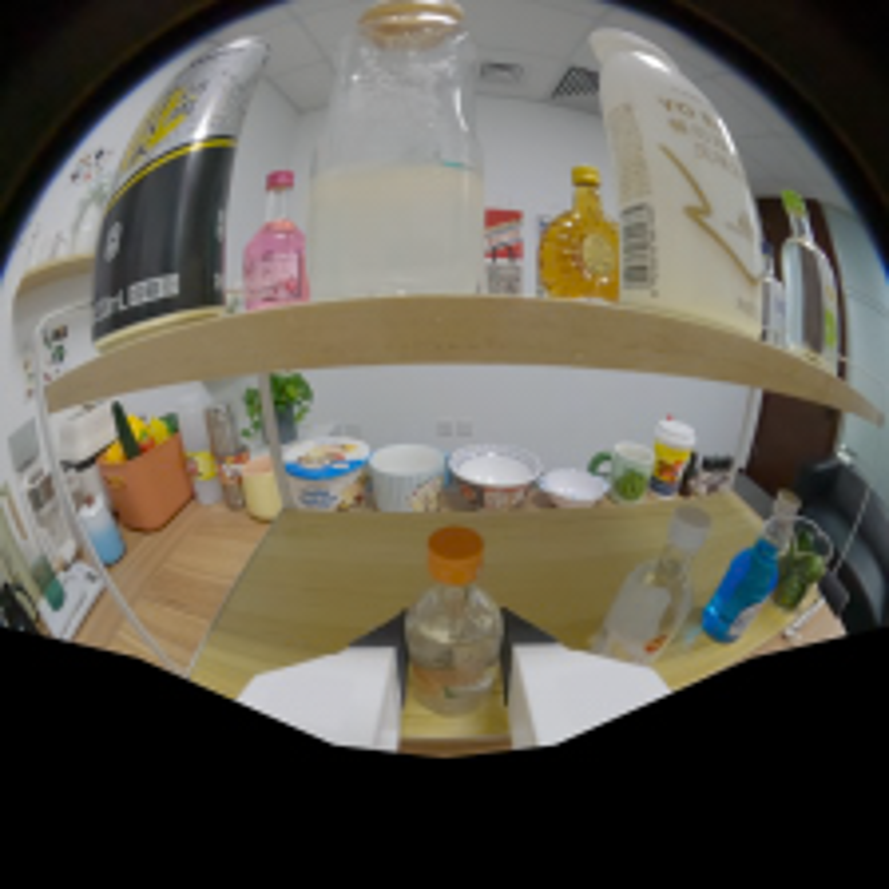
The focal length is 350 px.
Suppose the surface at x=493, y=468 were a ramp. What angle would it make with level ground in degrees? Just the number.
22
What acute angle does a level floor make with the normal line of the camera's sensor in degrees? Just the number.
22
